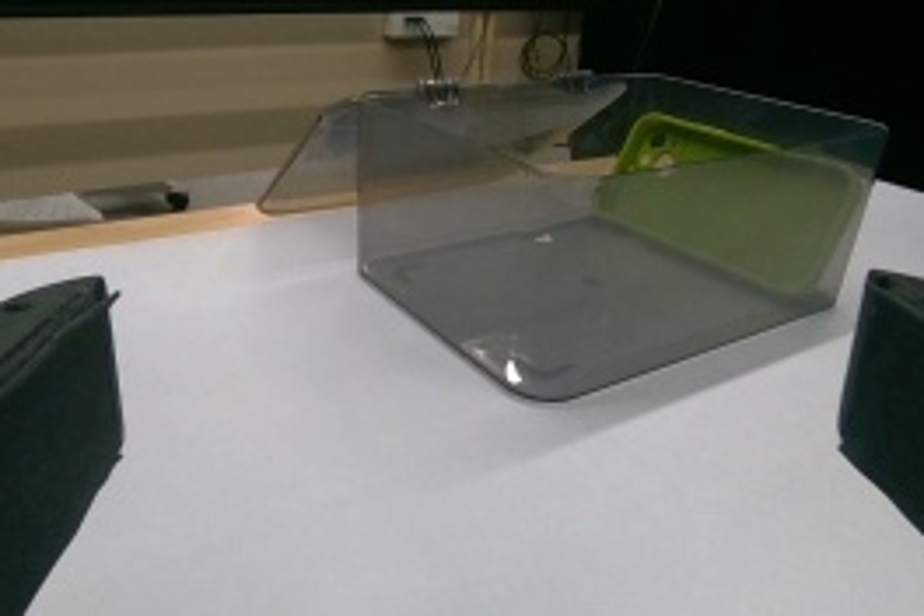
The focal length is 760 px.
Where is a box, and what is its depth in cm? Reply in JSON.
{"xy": [614, 215], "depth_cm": 28.6}
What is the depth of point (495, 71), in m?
1.666
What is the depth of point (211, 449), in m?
0.277
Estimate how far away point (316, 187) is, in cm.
48.7
